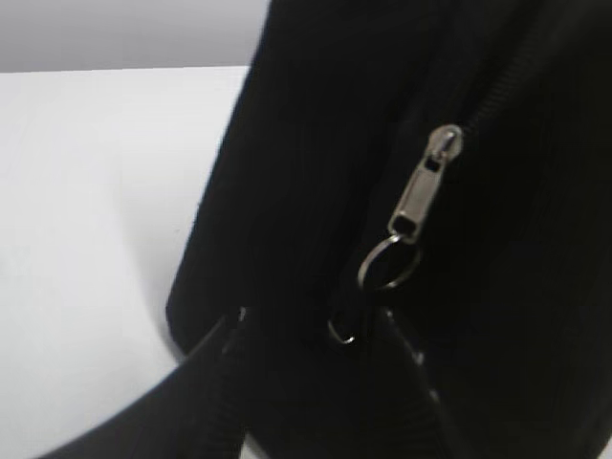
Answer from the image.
> Is point x=18, y=112 further away from the camera than point x=91, y=347? Return JSON.
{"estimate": true}
> depth from camera for point x=139, y=221
In m, please. Round it. Return JSON.
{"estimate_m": 0.28}
> I want the depth gap: how far behind point x=194, y=386 is point x=76, y=403 (m)? Round it. Return JSON.
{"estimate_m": 0.11}
> Looking at this photo, what's the depth of point x=178, y=101 (m)? Round it. Return JSON.
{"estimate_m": 0.41}
> What distance is point x=66, y=265 from the camera at (m)? Round it. Return JSON.
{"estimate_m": 0.24}
